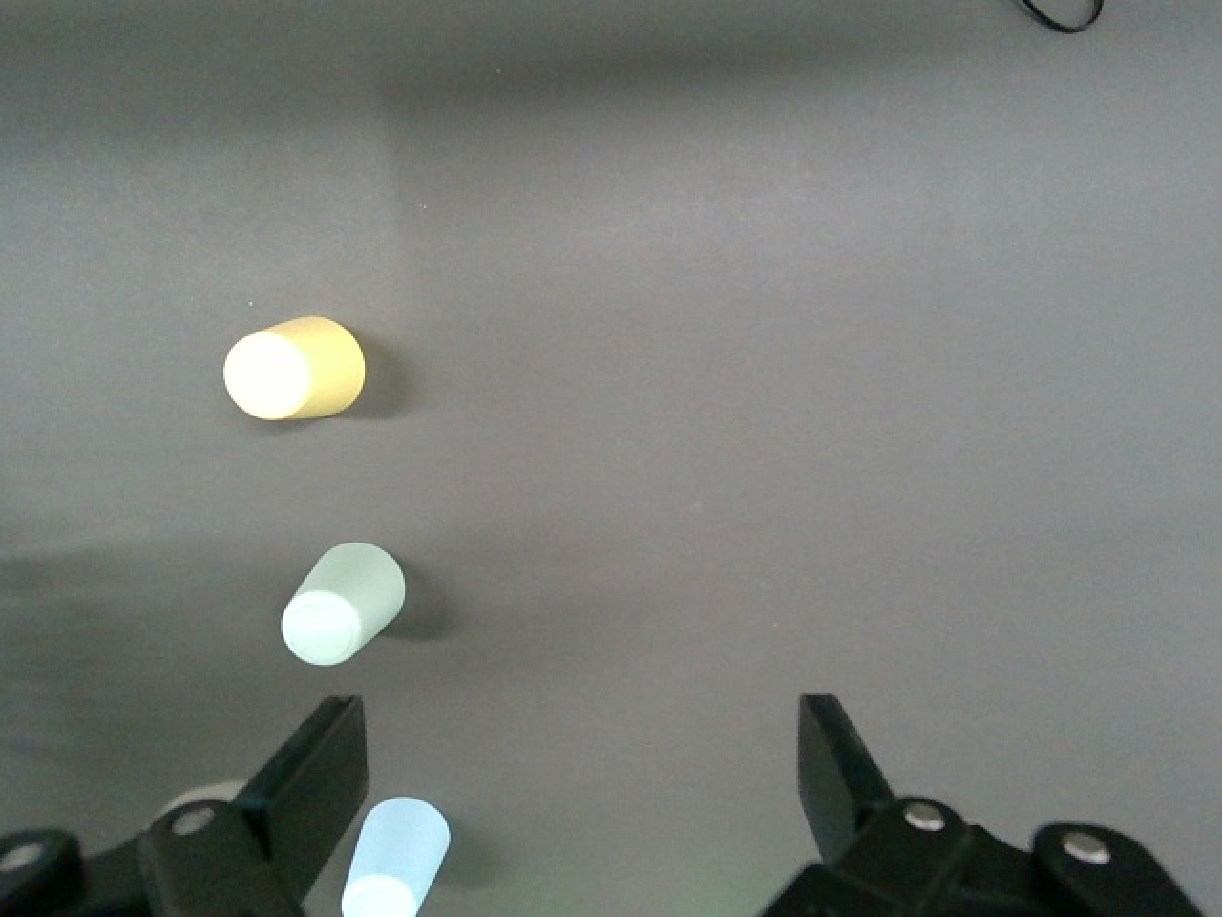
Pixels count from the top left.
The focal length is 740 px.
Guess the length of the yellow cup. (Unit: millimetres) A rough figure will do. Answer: 99 mm
